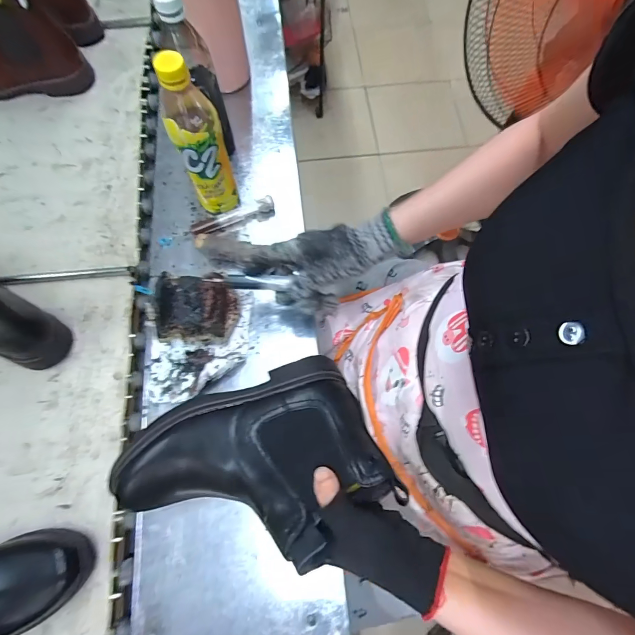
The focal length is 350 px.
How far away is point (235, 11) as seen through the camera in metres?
0.524

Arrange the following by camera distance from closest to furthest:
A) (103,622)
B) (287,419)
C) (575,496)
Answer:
(575,496), (287,419), (103,622)

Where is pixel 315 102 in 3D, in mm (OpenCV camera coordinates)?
(-7, -911, 1475)

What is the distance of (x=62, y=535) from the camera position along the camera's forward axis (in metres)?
0.408

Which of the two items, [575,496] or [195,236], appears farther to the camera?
[195,236]

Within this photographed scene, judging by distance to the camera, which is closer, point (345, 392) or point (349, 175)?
point (345, 392)

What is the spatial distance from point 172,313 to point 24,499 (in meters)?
0.302

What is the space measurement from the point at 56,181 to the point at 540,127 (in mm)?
700

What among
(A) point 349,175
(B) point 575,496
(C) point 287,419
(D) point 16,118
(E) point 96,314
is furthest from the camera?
(A) point 349,175

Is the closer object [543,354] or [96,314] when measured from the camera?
[543,354]

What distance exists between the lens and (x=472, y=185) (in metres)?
0.356

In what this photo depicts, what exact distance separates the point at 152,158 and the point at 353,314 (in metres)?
0.470

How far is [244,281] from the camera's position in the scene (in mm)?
416

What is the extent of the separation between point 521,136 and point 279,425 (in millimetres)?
361

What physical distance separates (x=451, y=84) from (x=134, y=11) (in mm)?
1327

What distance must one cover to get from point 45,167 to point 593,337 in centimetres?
78.2

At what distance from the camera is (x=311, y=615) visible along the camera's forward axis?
0.378 metres

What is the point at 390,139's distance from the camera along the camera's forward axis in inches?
60.52

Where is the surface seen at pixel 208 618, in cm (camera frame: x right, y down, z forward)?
(-11.8, 32.4, 37.6)

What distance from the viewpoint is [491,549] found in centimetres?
32.3

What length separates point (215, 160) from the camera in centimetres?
44.9

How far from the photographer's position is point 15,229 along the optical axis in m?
0.559

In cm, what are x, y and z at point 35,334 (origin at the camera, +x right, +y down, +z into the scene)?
(-35.2, 2.1, 43.4)
